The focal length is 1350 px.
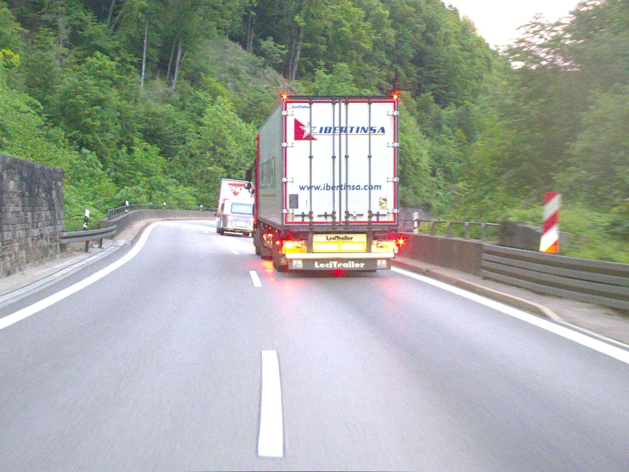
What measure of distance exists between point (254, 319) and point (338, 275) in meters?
11.4

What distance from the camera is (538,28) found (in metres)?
44.1

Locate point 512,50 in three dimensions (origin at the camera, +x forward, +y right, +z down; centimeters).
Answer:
(4274, 628, -583)

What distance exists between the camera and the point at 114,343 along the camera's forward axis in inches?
615

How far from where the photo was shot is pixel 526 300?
21243 mm

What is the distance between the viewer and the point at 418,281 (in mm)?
28441

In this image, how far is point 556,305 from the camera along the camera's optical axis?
20189mm

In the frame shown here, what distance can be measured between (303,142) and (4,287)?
701 centimetres

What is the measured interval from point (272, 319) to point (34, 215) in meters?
12.5

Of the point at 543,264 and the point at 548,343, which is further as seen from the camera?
the point at 543,264

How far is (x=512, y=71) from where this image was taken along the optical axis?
4151 centimetres

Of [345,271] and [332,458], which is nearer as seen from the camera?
[332,458]

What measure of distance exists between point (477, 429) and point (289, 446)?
5.17 ft

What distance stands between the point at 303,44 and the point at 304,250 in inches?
169

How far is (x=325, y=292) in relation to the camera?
2475cm

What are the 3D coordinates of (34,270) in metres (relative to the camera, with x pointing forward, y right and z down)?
(29.60, -6.18, 0.75)

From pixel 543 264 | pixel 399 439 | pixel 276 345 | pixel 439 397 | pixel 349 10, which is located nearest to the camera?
pixel 399 439

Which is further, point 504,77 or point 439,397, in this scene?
point 504,77

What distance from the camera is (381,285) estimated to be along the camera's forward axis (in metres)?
27.2

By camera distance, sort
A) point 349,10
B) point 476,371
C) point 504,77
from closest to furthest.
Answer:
point 476,371 < point 349,10 < point 504,77

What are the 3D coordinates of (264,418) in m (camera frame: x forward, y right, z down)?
(10.11, -0.37, 1.36)

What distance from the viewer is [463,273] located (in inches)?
1154

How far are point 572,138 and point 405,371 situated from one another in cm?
3056
